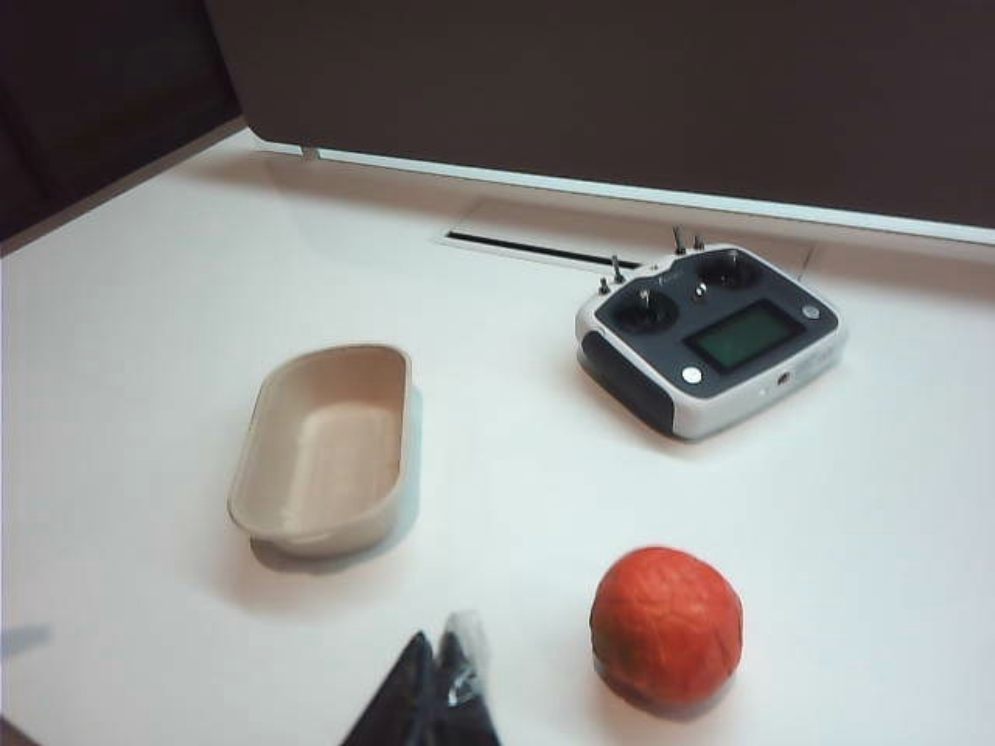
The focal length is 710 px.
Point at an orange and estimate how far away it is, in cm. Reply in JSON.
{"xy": [667, 625], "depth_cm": 33.0}
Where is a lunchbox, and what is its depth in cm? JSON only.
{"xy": [317, 453], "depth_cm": 54.1}
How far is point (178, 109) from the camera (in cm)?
115.0
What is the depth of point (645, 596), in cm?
33.9
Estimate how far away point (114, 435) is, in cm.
58.6
